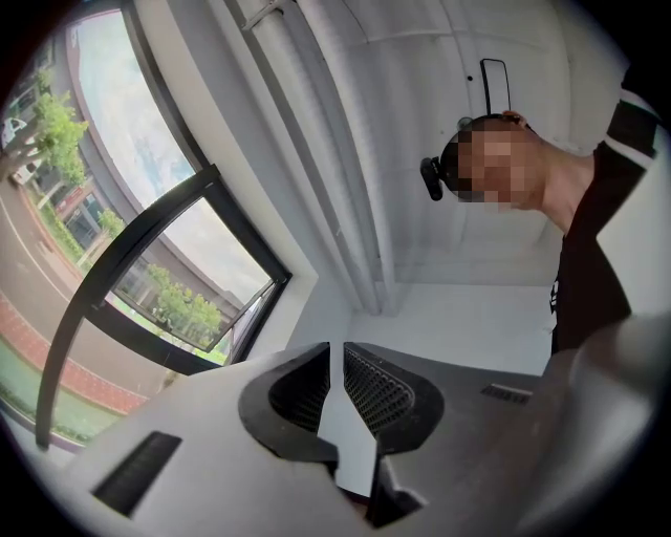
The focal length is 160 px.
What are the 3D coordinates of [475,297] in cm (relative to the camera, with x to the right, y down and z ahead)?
(175.0, 36.6, 156.6)

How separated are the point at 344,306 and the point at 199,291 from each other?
1341 mm

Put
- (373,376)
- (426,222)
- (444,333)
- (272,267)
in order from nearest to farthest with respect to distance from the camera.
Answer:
(373,376), (272,267), (444,333), (426,222)

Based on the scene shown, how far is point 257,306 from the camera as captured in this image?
113.0 centimetres

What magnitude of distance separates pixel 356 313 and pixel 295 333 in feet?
4.039

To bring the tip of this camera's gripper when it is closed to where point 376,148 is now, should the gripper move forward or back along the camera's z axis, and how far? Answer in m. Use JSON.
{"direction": "forward", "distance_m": 0.519}

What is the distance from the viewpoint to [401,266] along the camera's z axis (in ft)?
7.686

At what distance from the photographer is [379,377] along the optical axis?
69 millimetres

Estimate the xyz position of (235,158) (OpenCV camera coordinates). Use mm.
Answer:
(-478, -528, 602)

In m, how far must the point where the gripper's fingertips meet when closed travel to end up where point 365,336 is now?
1.874

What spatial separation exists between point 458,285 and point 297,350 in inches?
92.93

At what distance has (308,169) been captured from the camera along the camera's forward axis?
82.1 centimetres

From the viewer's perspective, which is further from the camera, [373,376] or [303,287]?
[303,287]

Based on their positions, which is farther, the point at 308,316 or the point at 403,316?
the point at 403,316

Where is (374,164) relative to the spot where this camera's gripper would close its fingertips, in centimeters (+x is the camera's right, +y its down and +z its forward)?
(18.5, -55.1, 55.7)

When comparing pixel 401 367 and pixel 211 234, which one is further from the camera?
pixel 211 234

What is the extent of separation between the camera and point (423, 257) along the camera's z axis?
2.310 m

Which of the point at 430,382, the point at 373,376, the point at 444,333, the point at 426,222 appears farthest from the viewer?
the point at 426,222

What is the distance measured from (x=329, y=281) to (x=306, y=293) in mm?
305

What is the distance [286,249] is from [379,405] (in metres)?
1.057

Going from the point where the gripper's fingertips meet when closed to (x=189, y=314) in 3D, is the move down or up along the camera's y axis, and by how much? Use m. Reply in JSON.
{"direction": "down", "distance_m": 0.255}

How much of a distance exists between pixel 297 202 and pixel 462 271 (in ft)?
7.552

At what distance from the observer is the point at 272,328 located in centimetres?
99.1

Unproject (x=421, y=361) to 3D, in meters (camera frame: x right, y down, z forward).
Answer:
(0.044, 0.047, 0.067)

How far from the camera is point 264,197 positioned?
0.747 metres

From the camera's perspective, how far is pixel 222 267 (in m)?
0.951

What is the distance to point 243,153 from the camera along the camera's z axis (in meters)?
0.577
